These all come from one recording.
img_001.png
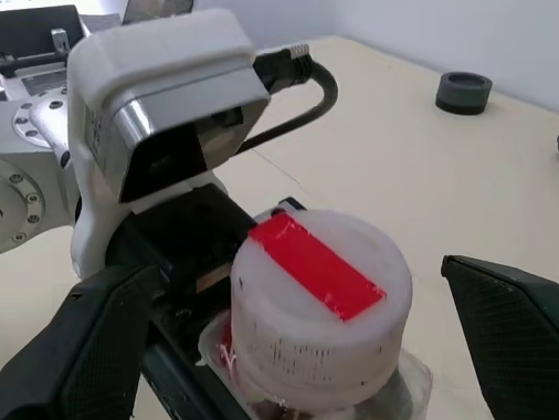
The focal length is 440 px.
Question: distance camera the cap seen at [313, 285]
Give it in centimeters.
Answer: The scene depth at the cap seen at [313, 285] is 9.5 cm.

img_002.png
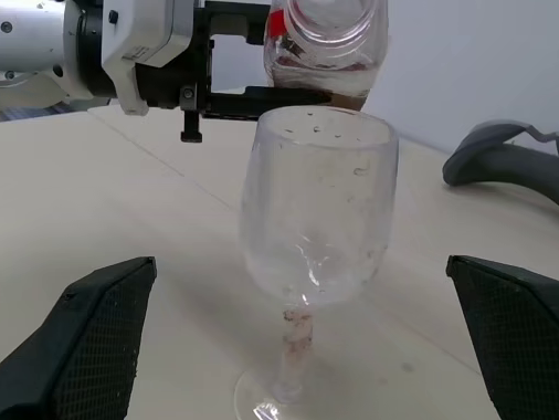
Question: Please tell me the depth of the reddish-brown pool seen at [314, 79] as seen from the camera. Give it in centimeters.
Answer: Along the camera's viewing axis, the reddish-brown pool seen at [314, 79] is 21.7 cm out.

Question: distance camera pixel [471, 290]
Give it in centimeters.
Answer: Pixel [471, 290] has a depth from the camera of 9.7 cm.

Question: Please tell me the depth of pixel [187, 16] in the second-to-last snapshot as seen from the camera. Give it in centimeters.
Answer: Measured from the camera, pixel [187, 16] in the second-to-last snapshot is 11.0 cm away.

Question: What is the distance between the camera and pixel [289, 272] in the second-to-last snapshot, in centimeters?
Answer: The distance between the lens and pixel [289, 272] in the second-to-last snapshot is 9.8 cm.

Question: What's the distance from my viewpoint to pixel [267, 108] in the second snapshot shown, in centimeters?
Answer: The range from the camera to pixel [267, 108] in the second snapshot shown is 22.7 cm.

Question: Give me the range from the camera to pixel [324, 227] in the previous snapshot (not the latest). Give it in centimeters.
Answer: Pixel [324, 227] in the previous snapshot (not the latest) lies at roughly 10.9 cm from the camera.

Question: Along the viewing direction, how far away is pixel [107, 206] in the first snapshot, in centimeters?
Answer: Pixel [107, 206] in the first snapshot sits 13.5 cm from the camera.

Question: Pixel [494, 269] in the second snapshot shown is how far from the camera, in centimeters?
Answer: Pixel [494, 269] in the second snapshot shown is at a depth of 8.8 cm.

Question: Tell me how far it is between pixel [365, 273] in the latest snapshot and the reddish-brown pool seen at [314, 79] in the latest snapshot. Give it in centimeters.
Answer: The actual distance between pixel [365, 273] in the latest snapshot and the reddish-brown pool seen at [314, 79] in the latest snapshot is close to 9.7 cm.

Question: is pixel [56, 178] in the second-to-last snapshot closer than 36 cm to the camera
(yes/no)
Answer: Yes.

